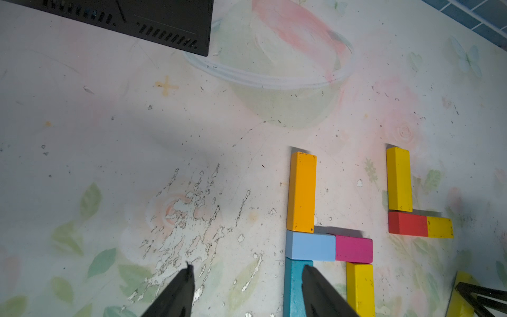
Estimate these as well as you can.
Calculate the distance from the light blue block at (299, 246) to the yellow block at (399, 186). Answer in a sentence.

The segment joining the light blue block at (299, 246) and the yellow block at (399, 186) has a length of 184mm.

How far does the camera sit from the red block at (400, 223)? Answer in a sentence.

Measured from the camera, the red block at (400, 223) is 250mm away.

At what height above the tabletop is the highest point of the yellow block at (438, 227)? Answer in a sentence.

Measured up from the tabletop, the highest point of the yellow block at (438, 227) is at 16mm.

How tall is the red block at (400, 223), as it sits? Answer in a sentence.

In this pose, the height of the red block at (400, 223) is 17mm.

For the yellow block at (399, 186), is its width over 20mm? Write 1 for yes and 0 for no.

1

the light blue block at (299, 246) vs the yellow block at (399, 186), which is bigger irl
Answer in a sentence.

Between the yellow block at (399, 186) and the light blue block at (299, 246), the bigger item is the yellow block.

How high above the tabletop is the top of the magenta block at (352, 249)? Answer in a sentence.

Measured up from the tabletop, the highest point of the magenta block at (352, 249) is at 16mm.

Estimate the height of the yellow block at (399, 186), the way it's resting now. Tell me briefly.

The yellow block at (399, 186) stands 16mm high.

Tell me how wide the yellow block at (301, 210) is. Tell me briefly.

Edge to edge, the yellow block at (301, 210) spans 33mm.

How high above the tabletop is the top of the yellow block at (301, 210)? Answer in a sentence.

Measured up from the tabletop, the highest point of the yellow block at (301, 210) is at 17mm.

